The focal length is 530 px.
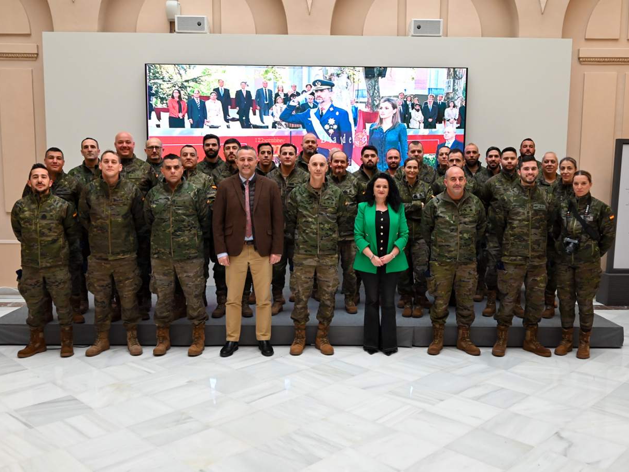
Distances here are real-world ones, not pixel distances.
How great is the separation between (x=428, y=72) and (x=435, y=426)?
5.21 metres

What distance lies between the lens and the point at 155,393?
3.98 m

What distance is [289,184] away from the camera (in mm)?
5517

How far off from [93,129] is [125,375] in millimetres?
4056

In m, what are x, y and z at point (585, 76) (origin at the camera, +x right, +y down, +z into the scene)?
(3.90, -2.29, 7.61)

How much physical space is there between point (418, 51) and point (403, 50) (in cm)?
20

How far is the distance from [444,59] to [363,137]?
5.09 feet

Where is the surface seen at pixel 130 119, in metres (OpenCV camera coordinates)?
(-2.49, -1.57, 7.17)

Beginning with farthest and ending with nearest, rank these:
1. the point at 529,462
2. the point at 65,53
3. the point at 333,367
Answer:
the point at 65,53 → the point at 333,367 → the point at 529,462

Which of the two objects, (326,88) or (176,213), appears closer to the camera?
(176,213)

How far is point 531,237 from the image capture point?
474cm

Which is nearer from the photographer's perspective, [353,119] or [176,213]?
[176,213]

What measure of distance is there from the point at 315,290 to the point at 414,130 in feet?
9.13

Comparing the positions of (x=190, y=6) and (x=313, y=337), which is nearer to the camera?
(x=313, y=337)

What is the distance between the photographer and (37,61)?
7.42 metres

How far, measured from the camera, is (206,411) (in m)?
3.68

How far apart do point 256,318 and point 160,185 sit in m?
1.48

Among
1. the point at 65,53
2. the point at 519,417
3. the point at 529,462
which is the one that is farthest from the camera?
the point at 65,53

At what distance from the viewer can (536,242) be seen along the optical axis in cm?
475

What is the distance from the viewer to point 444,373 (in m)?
4.42

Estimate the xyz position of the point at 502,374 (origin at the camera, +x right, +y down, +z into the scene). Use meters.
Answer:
(1.56, 1.15, 4.41)

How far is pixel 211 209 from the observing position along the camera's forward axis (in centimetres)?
494

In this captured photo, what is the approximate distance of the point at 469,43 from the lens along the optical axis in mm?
7325
